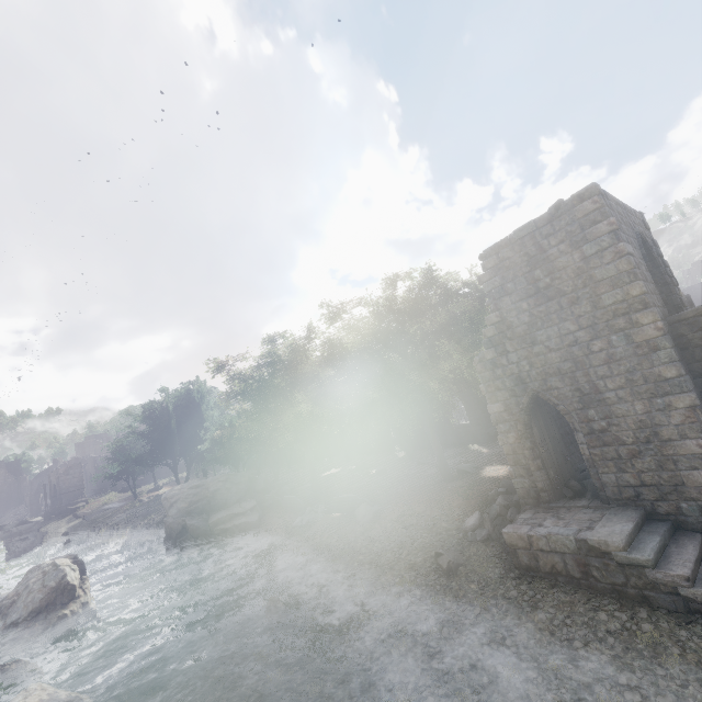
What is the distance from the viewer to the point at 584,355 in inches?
450

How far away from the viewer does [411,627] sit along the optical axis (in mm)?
10672

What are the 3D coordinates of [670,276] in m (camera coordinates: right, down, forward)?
(12.44, -2.88, 13.66)

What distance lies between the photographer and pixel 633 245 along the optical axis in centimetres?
1135

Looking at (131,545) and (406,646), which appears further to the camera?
(131,545)

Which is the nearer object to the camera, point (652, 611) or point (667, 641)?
point (667, 641)

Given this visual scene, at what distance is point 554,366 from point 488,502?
7.11 meters

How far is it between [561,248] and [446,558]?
1147 centimetres

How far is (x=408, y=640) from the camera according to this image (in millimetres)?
10312

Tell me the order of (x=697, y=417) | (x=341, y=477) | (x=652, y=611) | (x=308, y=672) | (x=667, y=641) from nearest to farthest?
(x=667, y=641) → (x=652, y=611) → (x=697, y=417) → (x=308, y=672) → (x=341, y=477)

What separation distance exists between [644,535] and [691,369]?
16.4 ft

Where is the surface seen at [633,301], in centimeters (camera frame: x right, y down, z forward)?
(831, -147, 1033)

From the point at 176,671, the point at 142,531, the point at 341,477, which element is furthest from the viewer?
the point at 142,531

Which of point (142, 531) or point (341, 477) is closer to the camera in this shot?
point (341, 477)

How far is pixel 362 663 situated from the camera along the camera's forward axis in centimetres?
1009

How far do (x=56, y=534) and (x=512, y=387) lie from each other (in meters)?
51.2

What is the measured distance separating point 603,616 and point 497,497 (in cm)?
635

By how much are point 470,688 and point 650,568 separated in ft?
17.4

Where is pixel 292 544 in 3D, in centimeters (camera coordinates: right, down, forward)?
(-321, 1060, 1922)

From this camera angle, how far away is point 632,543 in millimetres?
9336

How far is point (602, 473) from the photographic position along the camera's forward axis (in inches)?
445

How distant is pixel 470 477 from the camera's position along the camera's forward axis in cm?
1911

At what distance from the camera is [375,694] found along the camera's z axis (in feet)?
29.6
